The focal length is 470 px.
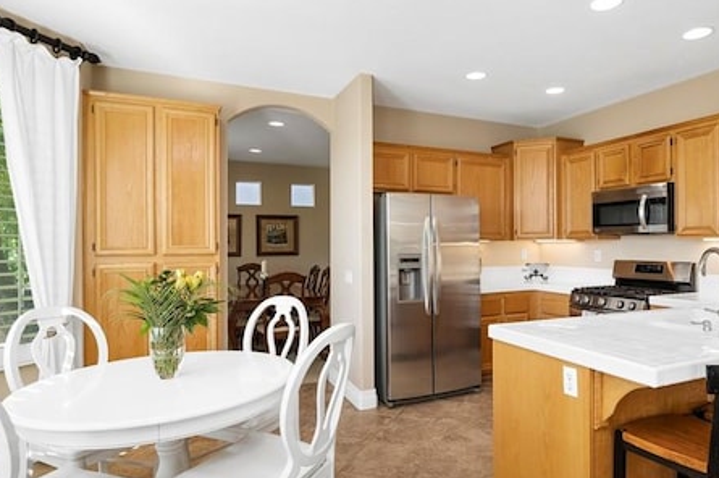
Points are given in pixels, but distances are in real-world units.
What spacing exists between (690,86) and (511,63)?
1.63m

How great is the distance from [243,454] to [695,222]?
352 centimetres

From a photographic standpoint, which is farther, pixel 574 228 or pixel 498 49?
pixel 574 228

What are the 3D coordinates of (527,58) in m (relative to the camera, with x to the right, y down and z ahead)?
(1.24, -1.32, 3.39)

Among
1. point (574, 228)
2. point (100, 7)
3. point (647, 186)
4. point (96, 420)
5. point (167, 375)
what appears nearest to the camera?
point (96, 420)

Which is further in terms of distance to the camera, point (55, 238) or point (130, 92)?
point (130, 92)

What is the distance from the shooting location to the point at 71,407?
1.70 m

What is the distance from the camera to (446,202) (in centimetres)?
408

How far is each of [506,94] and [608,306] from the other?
2.07m

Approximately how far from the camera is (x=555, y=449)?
1.82 m

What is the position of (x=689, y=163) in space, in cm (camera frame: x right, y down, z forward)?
(254, -57, 343)

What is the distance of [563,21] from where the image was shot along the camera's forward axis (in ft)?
9.22

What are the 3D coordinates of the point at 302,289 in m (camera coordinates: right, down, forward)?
(-0.81, 0.77, 6.95)

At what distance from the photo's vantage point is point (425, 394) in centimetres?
396

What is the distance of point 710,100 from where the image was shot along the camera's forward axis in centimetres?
359

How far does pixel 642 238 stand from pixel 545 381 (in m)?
2.91

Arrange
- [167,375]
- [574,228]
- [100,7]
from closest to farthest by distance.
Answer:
[167,375] < [100,7] < [574,228]

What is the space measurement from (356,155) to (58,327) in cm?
235

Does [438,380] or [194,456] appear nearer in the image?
[194,456]

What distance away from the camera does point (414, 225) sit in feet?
13.0

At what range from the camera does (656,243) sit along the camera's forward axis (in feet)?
13.0

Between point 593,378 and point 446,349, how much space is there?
7.99 ft

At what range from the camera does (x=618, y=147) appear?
401 cm
